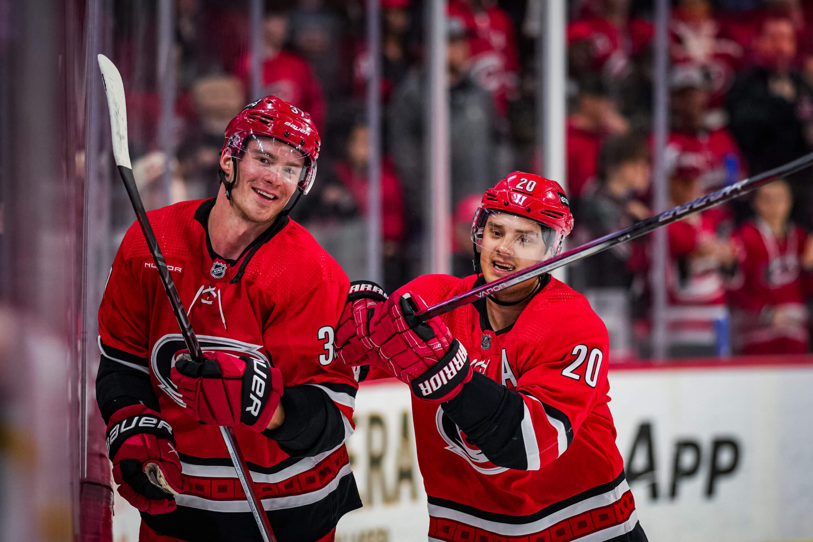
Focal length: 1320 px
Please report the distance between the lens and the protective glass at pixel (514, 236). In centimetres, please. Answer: 340.3 centimetres or so.
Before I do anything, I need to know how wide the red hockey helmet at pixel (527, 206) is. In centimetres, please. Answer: I'd estimate 21.5 centimetres.
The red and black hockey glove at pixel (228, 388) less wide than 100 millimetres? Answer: No.
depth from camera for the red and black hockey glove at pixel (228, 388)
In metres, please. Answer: It's 3.054 metres away.
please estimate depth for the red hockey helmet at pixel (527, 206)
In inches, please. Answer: I'd say 133.2 inches.
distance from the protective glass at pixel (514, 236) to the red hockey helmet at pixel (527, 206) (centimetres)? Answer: Somewhere around 8.4 centimetres.
